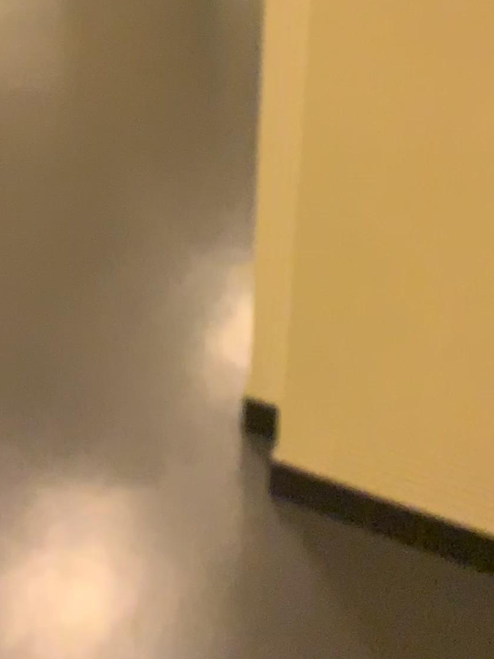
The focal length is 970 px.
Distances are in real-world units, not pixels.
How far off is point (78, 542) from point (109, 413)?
0.35 meters

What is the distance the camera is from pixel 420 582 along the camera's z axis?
1.74 metres

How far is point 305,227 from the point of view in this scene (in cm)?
151

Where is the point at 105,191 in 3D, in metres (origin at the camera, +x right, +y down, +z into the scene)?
(-0.43, -0.41, 2.88)

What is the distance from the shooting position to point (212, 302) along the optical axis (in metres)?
2.43

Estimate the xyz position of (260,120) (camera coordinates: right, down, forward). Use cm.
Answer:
(2, -34, 156)

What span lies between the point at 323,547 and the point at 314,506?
74 millimetres

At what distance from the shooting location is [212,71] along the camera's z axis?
3.70m

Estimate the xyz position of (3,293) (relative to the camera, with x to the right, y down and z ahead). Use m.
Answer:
(-0.61, -0.09, 2.42)

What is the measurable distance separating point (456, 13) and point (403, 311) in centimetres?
48

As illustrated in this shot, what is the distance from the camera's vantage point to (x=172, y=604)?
1.69 meters

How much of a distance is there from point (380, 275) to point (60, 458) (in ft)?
2.70

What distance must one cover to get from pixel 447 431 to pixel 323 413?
22 centimetres

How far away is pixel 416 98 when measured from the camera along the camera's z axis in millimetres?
1314

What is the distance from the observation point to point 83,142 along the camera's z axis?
124 inches

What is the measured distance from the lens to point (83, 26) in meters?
4.09

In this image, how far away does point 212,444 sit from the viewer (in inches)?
79.3
